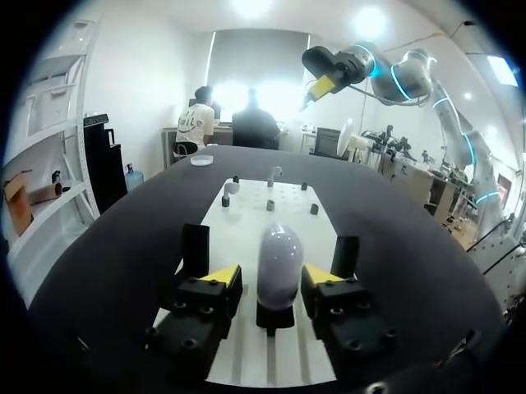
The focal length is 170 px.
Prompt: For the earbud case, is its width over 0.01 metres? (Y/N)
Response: Y

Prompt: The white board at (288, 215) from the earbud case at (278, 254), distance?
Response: 0.141 metres

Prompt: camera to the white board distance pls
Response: 0.222 metres

